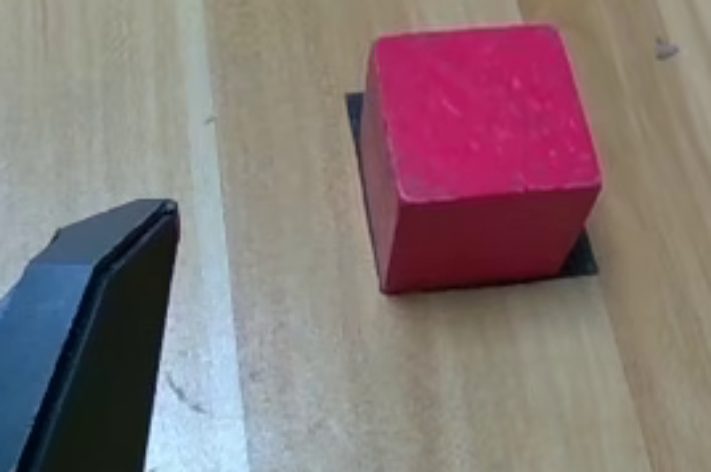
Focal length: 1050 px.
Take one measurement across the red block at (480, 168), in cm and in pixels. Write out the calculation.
Real size ≈ 5.6 cm
Opposite edges: (467, 26), (491, 285)
Size in pixels = √((491 − 467)² + (285 − 26)²) = 260 px
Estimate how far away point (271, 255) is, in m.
0.229
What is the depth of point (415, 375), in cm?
21.8
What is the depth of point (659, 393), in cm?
22.1
